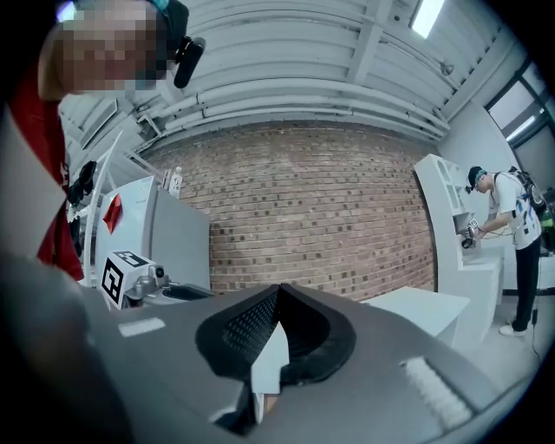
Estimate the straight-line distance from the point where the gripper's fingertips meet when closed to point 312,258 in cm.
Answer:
86.5

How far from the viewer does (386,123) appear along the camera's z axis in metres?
1.167

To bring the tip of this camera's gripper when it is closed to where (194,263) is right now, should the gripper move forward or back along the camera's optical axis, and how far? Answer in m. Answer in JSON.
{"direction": "forward", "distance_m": 0.564}

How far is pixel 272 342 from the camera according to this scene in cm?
51.0

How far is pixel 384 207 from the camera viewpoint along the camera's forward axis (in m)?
0.980

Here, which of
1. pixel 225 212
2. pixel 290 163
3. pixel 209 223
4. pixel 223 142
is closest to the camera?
pixel 209 223

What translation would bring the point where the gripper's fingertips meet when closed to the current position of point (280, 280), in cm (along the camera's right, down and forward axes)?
(1.9, 37.1, 76.5)

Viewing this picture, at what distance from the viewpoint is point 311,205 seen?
0.993 meters

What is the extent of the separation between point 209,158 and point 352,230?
1.445 m

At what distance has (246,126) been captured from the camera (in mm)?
1218

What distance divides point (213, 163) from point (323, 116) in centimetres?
130.0

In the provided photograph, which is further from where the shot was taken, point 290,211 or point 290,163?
point 290,163

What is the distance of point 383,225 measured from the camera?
0.947 metres

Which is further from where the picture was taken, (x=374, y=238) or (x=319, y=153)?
(x=319, y=153)

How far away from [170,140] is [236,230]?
5.074 feet

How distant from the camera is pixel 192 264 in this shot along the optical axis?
2.113 feet

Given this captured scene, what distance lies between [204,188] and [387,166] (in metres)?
1.813

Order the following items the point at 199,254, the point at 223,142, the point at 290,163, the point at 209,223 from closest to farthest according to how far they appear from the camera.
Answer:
the point at 199,254 < the point at 209,223 < the point at 290,163 < the point at 223,142

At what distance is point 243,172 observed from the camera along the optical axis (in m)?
1.073

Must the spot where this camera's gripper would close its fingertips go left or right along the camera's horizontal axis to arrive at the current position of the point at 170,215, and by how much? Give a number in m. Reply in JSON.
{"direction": "left", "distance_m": 0.496}

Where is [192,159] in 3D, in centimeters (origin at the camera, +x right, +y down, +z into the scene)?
(-90.0, -63.6, 114.3)

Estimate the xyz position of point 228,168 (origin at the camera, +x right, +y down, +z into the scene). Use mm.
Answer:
(-451, -463, 1088)

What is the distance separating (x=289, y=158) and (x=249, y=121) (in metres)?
0.692

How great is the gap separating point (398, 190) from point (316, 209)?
927 millimetres

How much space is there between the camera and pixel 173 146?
1223 millimetres

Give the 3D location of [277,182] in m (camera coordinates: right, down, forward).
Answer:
(-0.014, -0.308, 1.042)
